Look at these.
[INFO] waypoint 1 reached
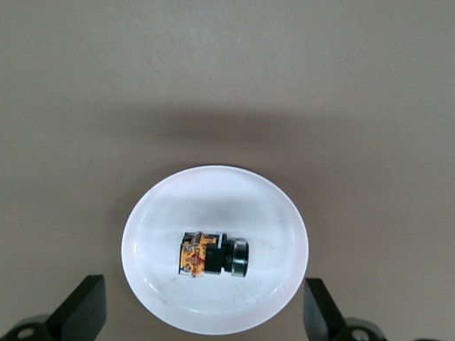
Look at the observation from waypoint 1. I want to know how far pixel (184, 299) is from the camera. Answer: Close to 373 mm.
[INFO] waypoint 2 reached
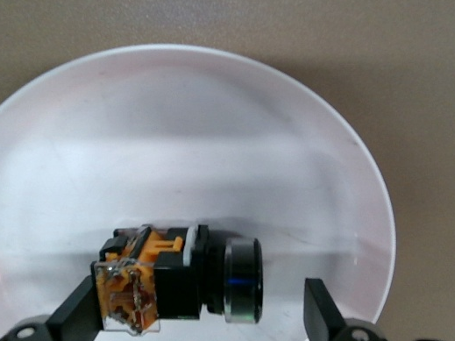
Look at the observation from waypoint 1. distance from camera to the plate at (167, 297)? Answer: The plate at (167, 297) sits about 369 mm away.
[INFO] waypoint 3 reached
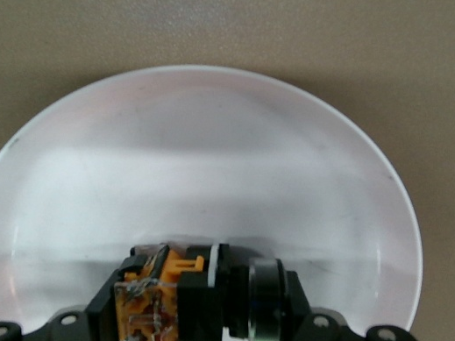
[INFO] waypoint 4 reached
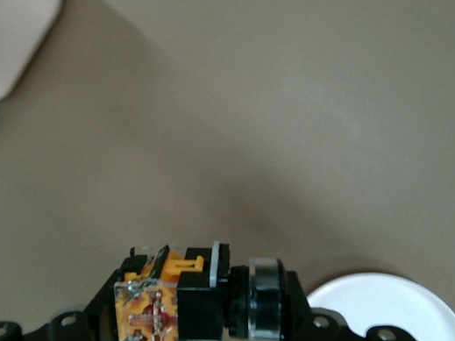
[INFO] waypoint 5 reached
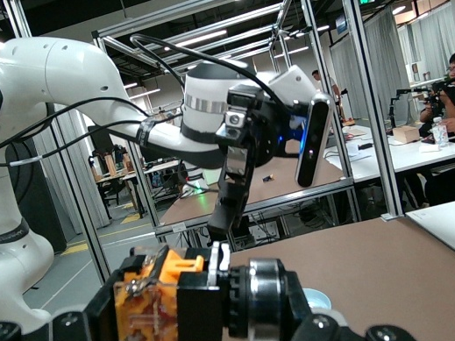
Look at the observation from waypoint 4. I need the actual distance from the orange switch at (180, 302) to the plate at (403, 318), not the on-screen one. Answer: Roughly 324 mm.
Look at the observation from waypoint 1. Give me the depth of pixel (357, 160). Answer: 338 mm or so.
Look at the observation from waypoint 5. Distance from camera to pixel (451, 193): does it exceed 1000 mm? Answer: yes
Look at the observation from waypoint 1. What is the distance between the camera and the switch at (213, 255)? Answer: Maybe 331 mm.
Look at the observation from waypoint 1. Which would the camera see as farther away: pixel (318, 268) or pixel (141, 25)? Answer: I'd go with pixel (318, 268).
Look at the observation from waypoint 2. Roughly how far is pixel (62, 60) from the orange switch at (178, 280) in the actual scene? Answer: It comes to 97 mm.
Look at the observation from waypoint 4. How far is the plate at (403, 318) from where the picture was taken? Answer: Estimated at 360 mm.
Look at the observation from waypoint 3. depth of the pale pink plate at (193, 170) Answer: 141 mm from the camera.
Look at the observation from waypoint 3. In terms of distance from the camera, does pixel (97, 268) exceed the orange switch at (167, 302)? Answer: yes
